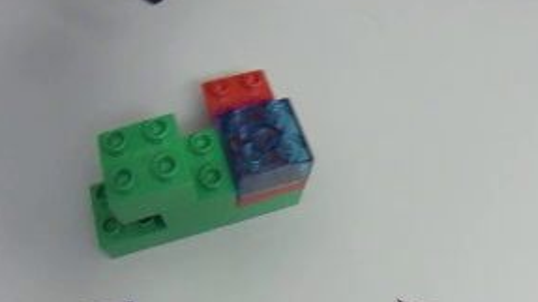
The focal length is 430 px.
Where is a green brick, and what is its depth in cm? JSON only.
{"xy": [145, 162], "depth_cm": 15.0}
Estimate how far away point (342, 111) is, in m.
0.232
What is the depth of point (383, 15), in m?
0.263
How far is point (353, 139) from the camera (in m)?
0.226
